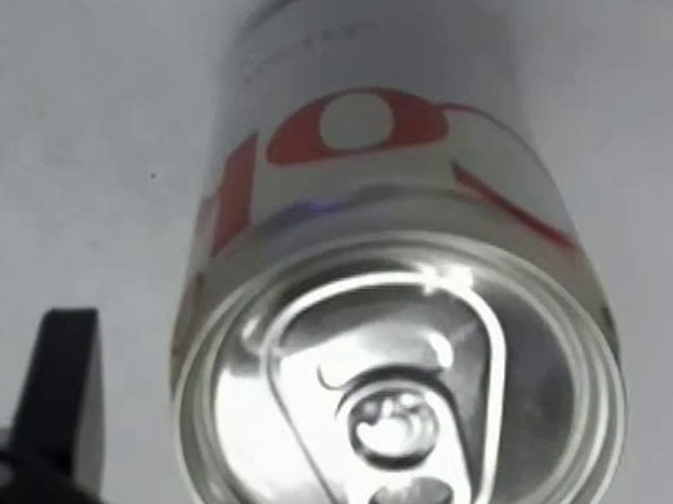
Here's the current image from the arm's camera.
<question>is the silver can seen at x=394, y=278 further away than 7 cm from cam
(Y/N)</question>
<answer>Y</answer>
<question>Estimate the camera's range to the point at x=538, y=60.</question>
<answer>23.6 cm</answer>
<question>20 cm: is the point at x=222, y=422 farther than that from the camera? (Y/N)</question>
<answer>N</answer>
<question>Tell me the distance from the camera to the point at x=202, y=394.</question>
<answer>14.7 cm</answer>
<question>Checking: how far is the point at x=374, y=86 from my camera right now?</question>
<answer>17.3 cm</answer>
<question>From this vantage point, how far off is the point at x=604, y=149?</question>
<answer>24.5 cm</answer>
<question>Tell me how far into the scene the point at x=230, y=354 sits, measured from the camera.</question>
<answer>14.4 cm</answer>
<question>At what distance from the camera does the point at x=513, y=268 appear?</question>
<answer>13.9 cm</answer>
